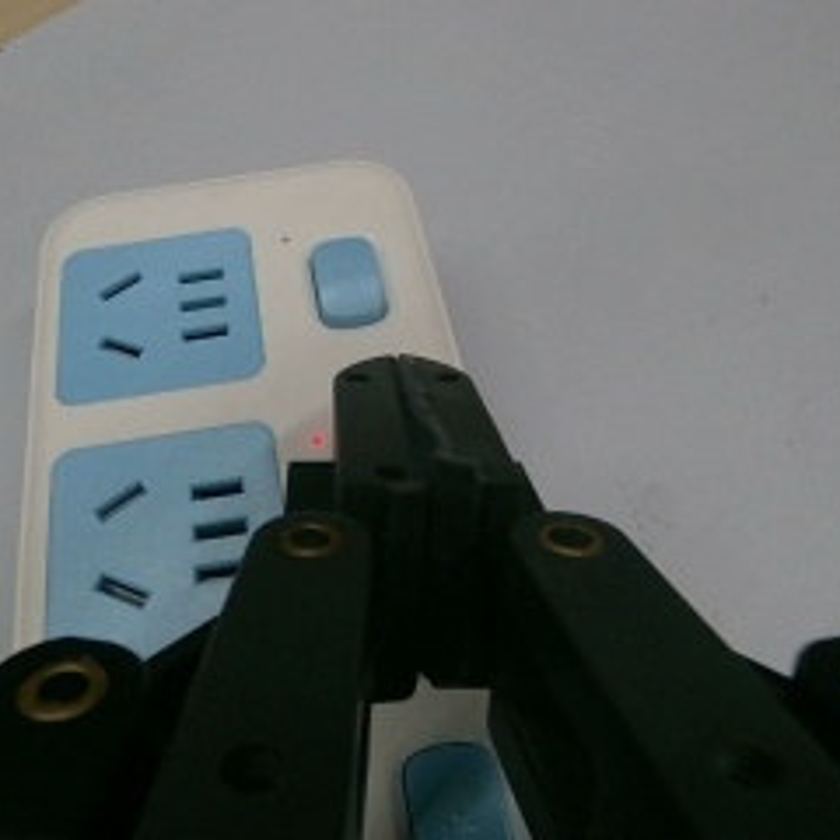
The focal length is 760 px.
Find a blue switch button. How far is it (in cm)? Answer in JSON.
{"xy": [348, 278], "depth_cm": 13.0}
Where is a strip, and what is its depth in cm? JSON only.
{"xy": [162, 407], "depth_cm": 12.1}
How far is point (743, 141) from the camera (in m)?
0.184
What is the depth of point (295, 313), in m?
0.130
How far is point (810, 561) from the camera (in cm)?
13.1
